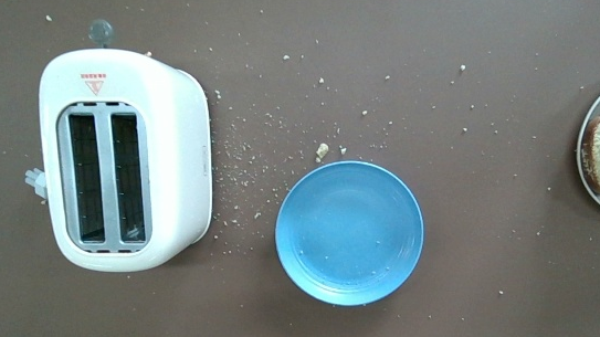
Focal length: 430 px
**Question:** Looking at the blue plate, how wide is it?
(a) 197 mm
(b) 110 mm
(c) 353 mm
(d) 61 mm
**Answer:** a

**Question:** Estimate how far from the lens the blue plate is.
(a) 591 mm
(b) 1813 mm
(c) 3178 mm
(d) 1035 mm
**Answer:** a

**Question:** I need the actual distance from the white toaster at (126, 129) to the blue plate at (349, 232), not the on-screen one.
(a) 307 mm
(b) 163 mm
(c) 576 mm
**Answer:** a

